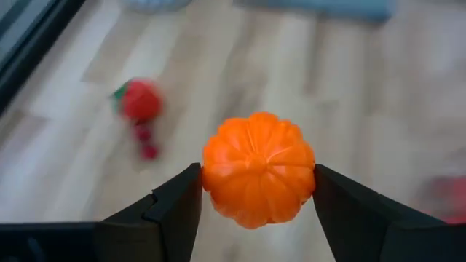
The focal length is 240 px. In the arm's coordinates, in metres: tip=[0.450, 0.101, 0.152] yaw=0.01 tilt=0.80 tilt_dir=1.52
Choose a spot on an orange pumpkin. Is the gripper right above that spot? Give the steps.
Orange pumpkin: at (258, 179)
Going straight down, the gripper lands at: (256, 174)
Offset right in the picture ≈ -0.002 m
Offset up in the picture ≈ -0.008 m
Picture right, in the arm's axes = (cos(yaw), sin(yaw)) = (cos(0.01), sin(0.01)) = (1.000, 0.010)
Picture up, in the arm's axes = (-sin(yaw), cos(yaw)) = (-0.010, 1.000)
Move = offset right × picture right + offset up × picture up = -0.002 × (1.000, 0.010) + (-0.008) × (-0.010, 1.000) = (-0.002, -0.008) m
Target = tip + move = (0.450, 0.101) + (-0.002, -0.008) = (0.448, 0.093) m
Distance to move = √((-0.002)² + (-0.008)²) = 0.008 m
Lined up (within 0.02 m)? 0.008 < 0.02, so yes
